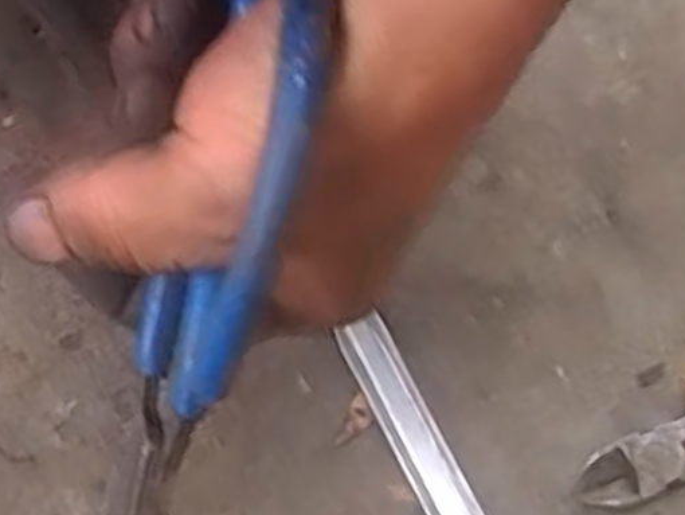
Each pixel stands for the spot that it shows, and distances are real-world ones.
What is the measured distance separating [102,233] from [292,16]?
0.061 m

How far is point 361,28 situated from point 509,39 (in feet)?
0.090

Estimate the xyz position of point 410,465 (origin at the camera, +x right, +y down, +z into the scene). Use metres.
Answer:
(0.023, 0.069, 0.345)

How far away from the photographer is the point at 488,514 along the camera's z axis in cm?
33.7

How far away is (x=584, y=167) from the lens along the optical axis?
1.304 ft

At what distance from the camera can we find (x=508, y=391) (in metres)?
0.359

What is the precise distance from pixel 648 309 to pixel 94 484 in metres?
0.202

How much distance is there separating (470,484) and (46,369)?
0.502 ft

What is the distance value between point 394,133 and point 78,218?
0.221 ft

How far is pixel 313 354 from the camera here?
367mm

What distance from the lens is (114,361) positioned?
0.376 meters

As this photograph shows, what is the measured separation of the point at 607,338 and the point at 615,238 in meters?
0.040

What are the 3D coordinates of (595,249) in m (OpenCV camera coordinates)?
(0.094, -0.003, 0.382)

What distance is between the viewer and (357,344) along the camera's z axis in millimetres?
366

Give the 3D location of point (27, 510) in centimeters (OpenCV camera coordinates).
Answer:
(-10.3, 8.4, 35.3)

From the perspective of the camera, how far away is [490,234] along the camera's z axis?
38.9 centimetres

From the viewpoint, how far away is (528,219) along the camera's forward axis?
1.280 ft

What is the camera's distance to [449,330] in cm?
37.1
